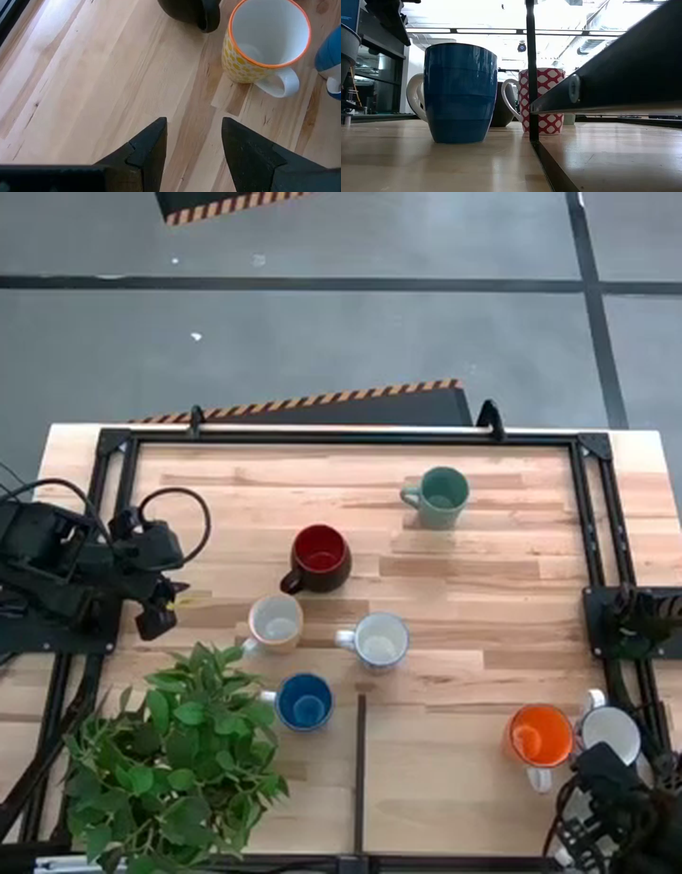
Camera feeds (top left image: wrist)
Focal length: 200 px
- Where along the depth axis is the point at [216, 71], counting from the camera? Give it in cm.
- 30.4 cm.
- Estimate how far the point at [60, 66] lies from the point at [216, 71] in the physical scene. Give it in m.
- 0.251 m or so.
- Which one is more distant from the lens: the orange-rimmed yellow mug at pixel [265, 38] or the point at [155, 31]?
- The farther one is the point at [155, 31].
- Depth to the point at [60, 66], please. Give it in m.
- Approximately 0.329 m.
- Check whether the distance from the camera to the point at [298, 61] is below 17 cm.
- No
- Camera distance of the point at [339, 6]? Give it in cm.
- The depth is 30.5 cm.
